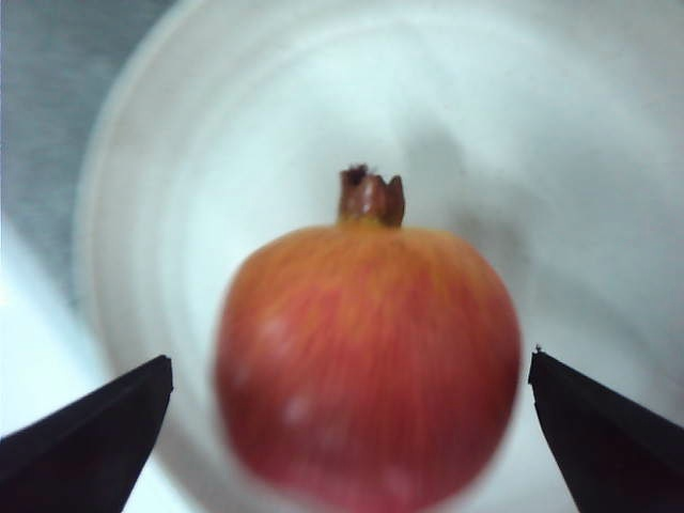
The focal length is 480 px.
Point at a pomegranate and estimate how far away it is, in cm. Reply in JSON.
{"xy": [369, 352], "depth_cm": 8.9}
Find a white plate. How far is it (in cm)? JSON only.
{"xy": [526, 118], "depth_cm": 13.8}
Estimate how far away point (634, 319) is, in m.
0.142
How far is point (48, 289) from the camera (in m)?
0.203
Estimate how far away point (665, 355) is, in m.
0.142
